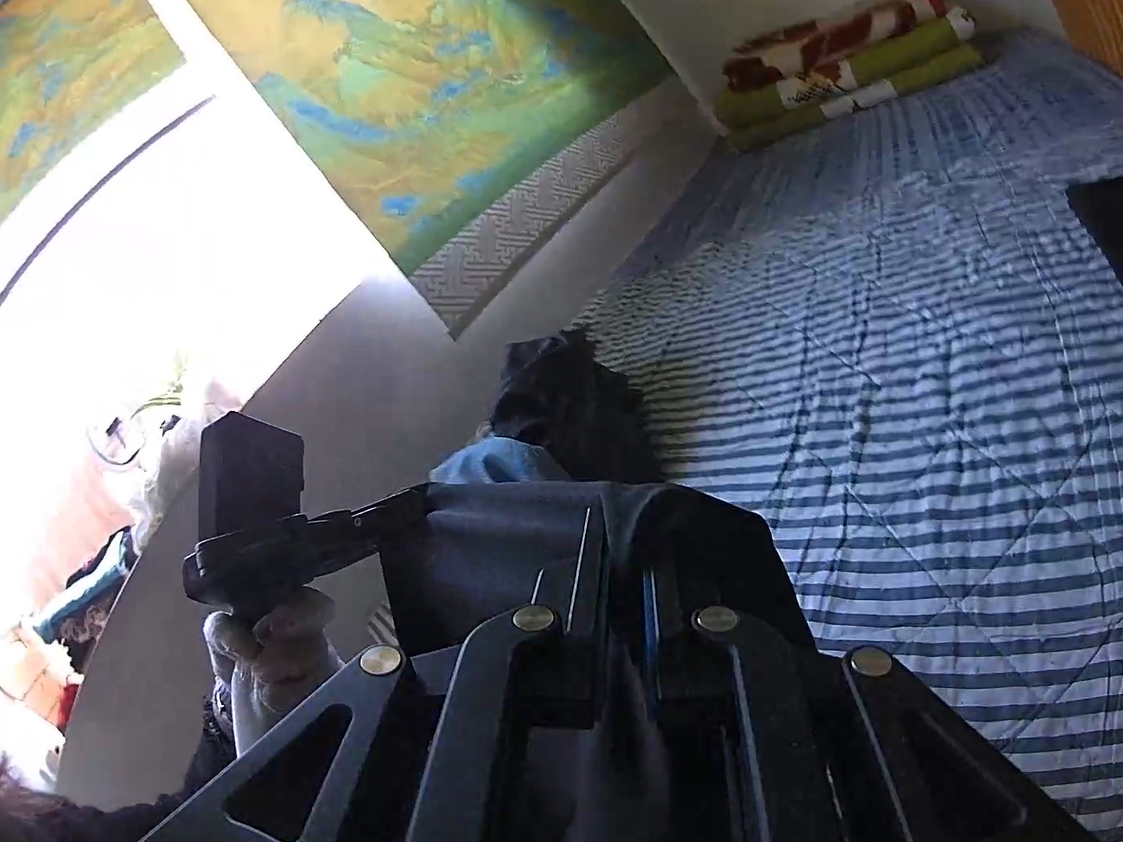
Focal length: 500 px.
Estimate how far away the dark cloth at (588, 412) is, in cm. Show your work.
Physical size ≈ 18.7 cm
Edges: (497, 435), (641, 399)
Size in the image = √((641 − 497)² + (435 − 399)²) = 148 px
Depth = focal length × physical size ÷ size in the image = 500 × 18.7 ÷ 148 = 63.2 cm
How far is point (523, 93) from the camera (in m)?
1.141
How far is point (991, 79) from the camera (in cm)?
78.0
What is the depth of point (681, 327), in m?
0.816
